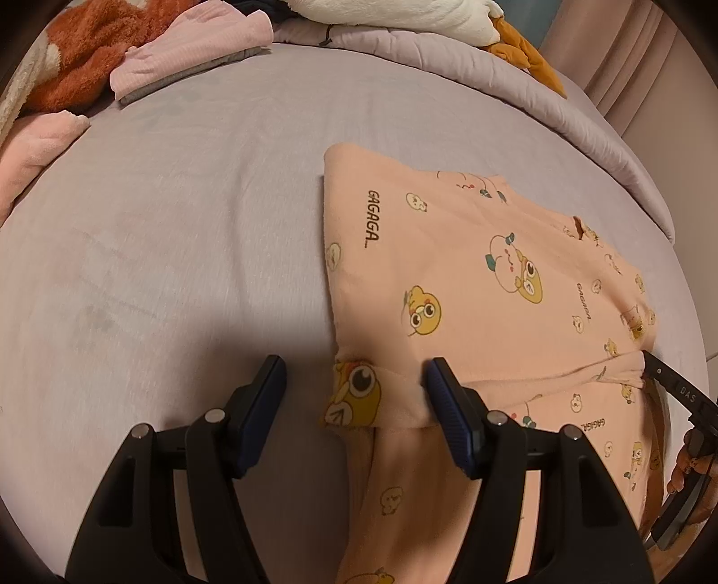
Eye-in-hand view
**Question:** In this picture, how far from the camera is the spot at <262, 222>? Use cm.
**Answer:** Maybe 14.0 cm.

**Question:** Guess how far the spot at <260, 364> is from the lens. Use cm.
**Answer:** Close to 10.7 cm.

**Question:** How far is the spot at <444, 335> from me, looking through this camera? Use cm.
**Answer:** Maybe 12.2 cm.

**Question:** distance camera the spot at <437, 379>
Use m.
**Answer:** 0.097 m or so.

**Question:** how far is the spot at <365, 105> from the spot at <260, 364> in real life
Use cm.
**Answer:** They're about 25.9 cm apart.

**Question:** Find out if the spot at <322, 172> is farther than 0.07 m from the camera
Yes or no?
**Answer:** Yes

